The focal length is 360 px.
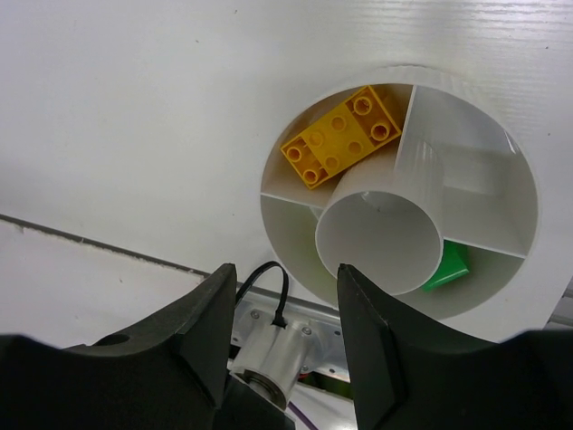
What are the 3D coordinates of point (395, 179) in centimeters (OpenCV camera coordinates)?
(5.2, -1.7, 16.9)

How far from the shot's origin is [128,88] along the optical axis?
1.074 ft

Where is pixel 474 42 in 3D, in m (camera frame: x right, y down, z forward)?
(0.117, -0.108, 0.219)

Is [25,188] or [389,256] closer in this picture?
[389,256]

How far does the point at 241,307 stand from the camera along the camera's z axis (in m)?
0.388

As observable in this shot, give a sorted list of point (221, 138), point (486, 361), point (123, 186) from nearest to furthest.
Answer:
1. point (486, 361)
2. point (221, 138)
3. point (123, 186)

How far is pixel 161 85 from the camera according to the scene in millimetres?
314

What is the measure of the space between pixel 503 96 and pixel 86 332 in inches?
24.57

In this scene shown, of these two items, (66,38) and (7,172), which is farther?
(7,172)

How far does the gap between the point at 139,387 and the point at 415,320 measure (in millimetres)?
63

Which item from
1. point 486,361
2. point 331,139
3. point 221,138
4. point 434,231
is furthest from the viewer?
point 221,138

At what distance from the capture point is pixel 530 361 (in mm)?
35

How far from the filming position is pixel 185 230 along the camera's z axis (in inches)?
15.23

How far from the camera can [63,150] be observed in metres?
0.396

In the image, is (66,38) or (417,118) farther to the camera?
(66,38)

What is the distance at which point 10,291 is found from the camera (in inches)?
23.08

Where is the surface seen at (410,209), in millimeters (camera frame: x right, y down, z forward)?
(89, -4, 254)

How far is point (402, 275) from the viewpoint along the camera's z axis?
18.8 centimetres

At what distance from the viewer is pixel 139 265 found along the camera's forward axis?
0.434 meters

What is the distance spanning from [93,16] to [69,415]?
0.355 meters

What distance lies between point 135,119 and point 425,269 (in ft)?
0.966

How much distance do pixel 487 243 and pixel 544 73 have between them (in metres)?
0.119

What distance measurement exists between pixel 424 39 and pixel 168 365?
0.242 metres
